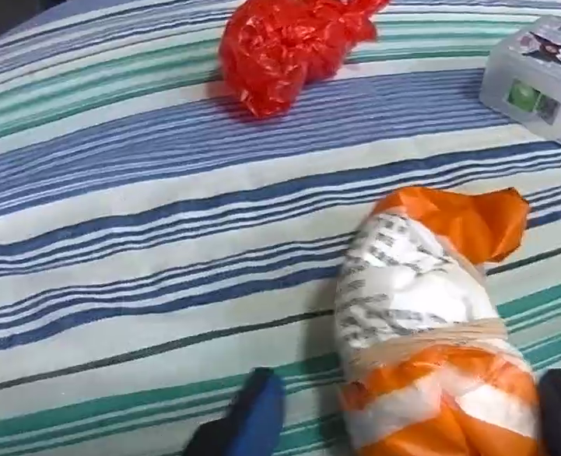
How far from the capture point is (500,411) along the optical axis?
0.09 meters

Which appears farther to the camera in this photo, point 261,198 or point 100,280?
point 261,198

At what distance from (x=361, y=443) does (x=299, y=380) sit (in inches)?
1.28

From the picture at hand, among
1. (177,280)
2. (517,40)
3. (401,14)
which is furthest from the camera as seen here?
(401,14)

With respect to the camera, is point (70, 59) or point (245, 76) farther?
point (70, 59)

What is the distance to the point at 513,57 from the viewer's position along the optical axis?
193 mm

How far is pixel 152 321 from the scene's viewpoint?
0.472 feet

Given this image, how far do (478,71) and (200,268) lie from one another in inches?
7.40

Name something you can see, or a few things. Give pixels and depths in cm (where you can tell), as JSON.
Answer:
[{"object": "clear box", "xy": [554, 82]}, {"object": "red bag", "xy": [286, 50], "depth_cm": 19.7}]

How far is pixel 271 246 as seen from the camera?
0.526 ft

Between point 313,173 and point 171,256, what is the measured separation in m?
0.06

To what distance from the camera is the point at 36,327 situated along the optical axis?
0.14 m

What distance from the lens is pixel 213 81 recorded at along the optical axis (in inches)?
9.13

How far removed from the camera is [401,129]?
20.3 centimetres

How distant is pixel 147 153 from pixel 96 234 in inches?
1.71

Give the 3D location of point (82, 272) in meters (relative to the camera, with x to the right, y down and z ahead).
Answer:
(-0.070, 0.014, 0.157)

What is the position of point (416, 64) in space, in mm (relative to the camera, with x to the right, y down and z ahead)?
(70, -89, 243)

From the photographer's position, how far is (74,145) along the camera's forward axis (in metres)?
0.20
